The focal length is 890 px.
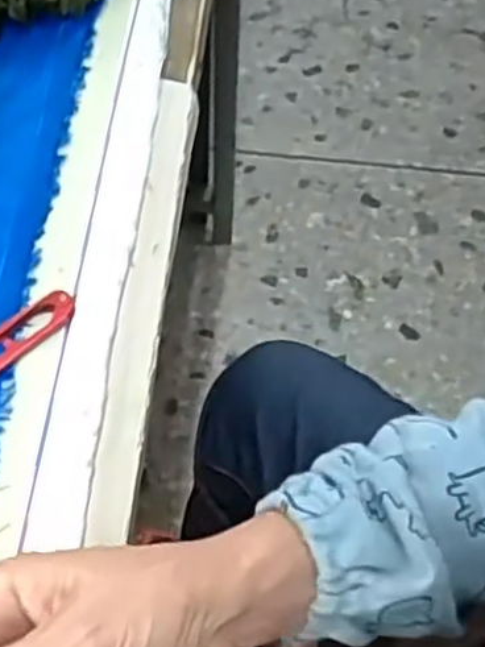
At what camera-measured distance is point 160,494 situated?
1.226 m

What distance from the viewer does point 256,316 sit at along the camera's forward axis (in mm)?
1414

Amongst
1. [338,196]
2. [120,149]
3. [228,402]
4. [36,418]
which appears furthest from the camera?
[338,196]

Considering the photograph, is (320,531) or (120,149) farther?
(120,149)

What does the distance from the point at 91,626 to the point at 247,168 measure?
4.550 feet

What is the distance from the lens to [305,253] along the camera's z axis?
1.501 meters

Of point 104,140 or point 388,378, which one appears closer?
point 104,140

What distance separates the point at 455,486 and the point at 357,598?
6.2cm

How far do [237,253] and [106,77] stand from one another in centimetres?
93.6

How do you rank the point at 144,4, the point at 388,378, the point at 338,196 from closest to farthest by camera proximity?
the point at 144,4
the point at 388,378
the point at 338,196

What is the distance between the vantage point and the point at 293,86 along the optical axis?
1.742 metres

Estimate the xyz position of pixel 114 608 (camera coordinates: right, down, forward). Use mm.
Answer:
(-43, 94, 286)

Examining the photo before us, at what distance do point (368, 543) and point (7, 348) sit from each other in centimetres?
21.6

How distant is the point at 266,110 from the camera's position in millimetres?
1693

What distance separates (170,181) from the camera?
523 millimetres

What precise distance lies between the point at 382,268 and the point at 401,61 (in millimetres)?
554

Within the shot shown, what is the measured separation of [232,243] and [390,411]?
86.2 cm

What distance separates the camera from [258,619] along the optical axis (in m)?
0.314

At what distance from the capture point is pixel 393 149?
5.471ft

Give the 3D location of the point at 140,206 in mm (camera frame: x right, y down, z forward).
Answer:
(-57, -65, 501)

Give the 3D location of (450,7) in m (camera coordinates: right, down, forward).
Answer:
(0.434, -0.659, 1.940)

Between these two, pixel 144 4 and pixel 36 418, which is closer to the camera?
pixel 36 418

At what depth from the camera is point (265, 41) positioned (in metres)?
1.826
